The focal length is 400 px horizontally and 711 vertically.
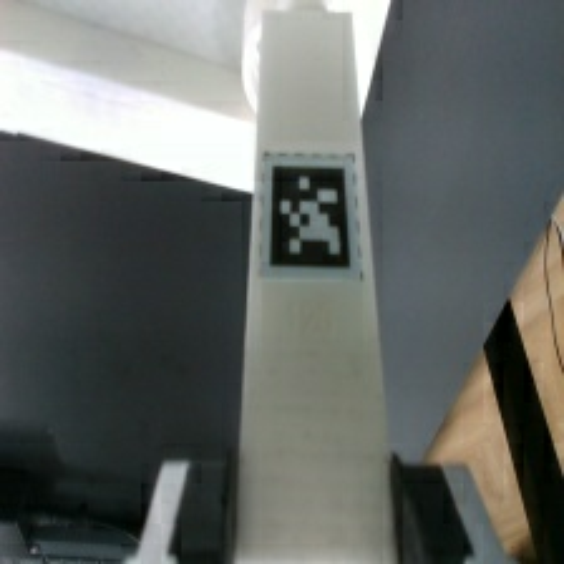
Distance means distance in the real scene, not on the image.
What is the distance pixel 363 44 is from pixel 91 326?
0.241 m

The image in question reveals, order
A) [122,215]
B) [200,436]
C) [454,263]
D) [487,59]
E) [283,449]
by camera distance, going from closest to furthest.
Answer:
[283,449]
[487,59]
[122,215]
[454,263]
[200,436]

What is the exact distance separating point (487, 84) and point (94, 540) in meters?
0.441

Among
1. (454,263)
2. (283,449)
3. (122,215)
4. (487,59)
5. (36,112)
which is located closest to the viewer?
(283,449)

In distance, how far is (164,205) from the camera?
0.264 metres

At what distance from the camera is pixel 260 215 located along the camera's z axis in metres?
0.098

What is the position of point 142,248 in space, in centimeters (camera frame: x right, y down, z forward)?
(-10.1, -1.2, 27.9)

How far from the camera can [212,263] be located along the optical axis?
0.948 ft

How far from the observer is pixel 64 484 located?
0.417m

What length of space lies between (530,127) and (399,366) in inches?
5.97

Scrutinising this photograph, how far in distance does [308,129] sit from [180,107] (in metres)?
0.113

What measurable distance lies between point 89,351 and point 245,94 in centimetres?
20.3

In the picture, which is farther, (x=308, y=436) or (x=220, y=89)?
(x=220, y=89)

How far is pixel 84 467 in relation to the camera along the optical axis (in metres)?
0.403

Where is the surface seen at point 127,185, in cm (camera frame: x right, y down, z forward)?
(-10.2, -3.3, 25.6)

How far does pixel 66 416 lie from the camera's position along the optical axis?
0.364 metres

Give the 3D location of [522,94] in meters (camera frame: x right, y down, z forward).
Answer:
(0.142, -0.062, 0.240)

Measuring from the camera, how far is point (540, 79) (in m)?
0.236

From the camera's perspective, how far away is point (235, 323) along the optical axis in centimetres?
31.9

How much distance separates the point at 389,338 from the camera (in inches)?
13.19

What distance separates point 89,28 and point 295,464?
0.181 metres

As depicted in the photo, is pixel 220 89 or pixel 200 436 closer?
pixel 220 89
